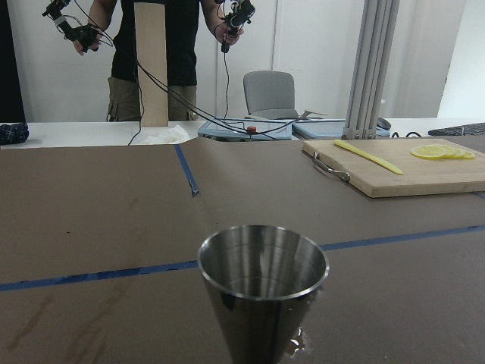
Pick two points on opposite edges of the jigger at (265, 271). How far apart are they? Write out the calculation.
Real span: about 4.8 cm
Endpoints: (250, 225), (289, 340)
Span in pixels = sqrt((289 - 250)^2 + (340 - 225)^2) = 121 px
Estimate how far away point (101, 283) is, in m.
0.291
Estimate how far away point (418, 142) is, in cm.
71.9
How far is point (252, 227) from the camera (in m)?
0.152
